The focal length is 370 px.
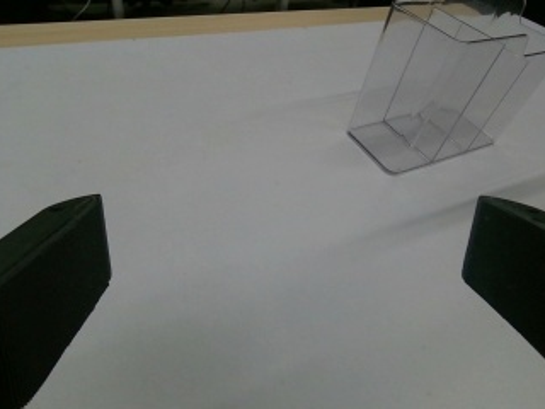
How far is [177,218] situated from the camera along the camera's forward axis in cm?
22.4

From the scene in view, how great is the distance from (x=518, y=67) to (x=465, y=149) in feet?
0.244

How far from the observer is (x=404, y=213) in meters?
0.254

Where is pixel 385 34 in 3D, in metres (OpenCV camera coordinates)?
(0.075, -0.112, 0.246)

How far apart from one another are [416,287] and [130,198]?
18.0 cm

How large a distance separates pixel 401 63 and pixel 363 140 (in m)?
0.072

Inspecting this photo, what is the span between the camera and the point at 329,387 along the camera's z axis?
17.1 cm

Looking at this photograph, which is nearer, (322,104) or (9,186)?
(9,186)

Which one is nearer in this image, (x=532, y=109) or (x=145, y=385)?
(x=145, y=385)

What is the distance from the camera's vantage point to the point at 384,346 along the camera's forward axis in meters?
0.188

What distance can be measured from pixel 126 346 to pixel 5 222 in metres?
0.106

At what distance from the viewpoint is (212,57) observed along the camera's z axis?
1.196ft

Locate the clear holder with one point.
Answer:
[448,94]

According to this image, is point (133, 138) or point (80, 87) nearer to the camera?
point (133, 138)

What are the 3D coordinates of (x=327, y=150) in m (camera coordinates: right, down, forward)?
(0.043, -0.042, 0.289)

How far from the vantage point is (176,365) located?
167 millimetres

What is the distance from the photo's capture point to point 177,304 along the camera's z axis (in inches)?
7.37

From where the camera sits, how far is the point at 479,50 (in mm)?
216
